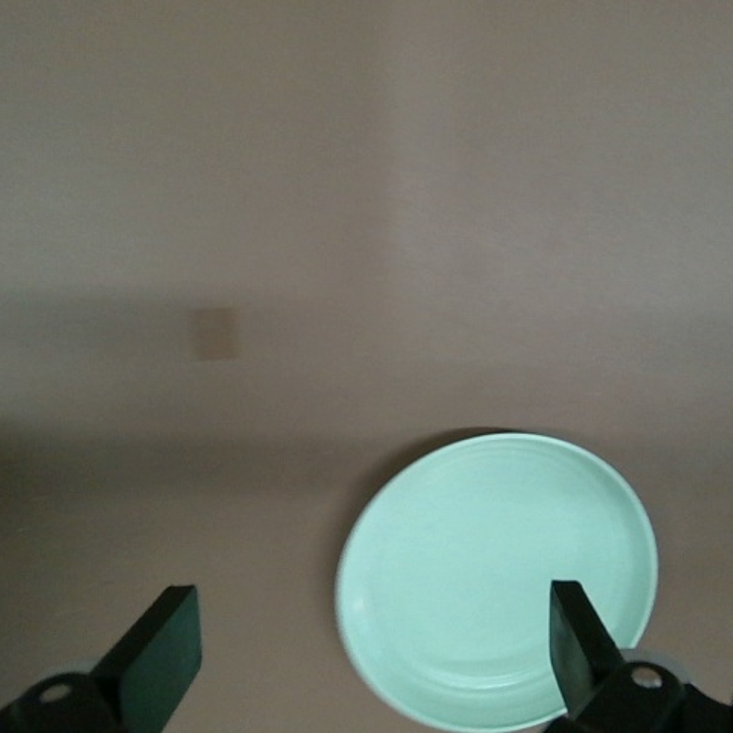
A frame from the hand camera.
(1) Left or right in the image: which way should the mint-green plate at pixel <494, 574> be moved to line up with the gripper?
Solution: left
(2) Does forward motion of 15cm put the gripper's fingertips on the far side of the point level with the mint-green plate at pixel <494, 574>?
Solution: no
